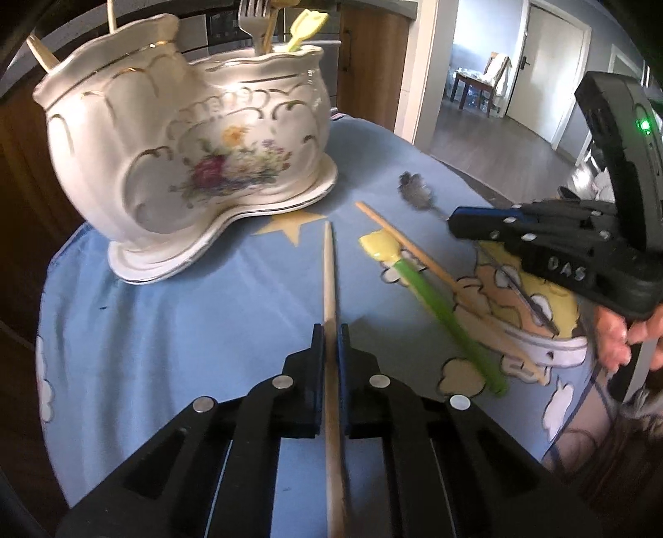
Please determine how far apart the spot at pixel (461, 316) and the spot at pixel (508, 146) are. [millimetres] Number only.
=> 2440
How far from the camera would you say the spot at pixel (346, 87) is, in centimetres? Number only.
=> 65.1
